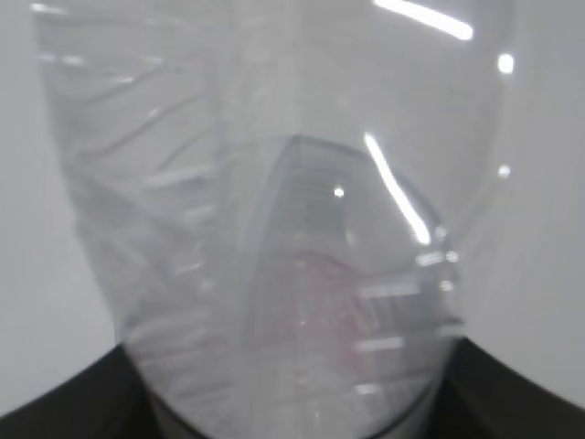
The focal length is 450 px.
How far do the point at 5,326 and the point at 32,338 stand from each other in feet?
0.104

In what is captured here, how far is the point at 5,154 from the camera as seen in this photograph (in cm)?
31.5

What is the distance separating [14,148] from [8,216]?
0.048 metres

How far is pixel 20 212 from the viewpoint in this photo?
32.3 cm

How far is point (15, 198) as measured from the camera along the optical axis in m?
0.320

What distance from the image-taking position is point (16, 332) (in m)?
0.333

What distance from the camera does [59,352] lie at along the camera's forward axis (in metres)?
0.374

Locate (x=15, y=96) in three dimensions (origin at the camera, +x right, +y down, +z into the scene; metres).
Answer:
(-0.195, -0.075, 0.318)

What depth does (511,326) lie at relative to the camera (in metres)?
0.310

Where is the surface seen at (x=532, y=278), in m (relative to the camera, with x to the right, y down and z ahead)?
(0.166, 0.053, 0.316)

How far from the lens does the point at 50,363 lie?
372 mm

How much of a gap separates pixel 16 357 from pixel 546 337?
0.382 metres

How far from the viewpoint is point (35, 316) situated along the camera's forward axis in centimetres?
34.9

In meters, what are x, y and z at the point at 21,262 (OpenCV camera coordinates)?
(-0.198, 0.043, 0.329)

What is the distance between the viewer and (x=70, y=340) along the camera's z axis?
367mm
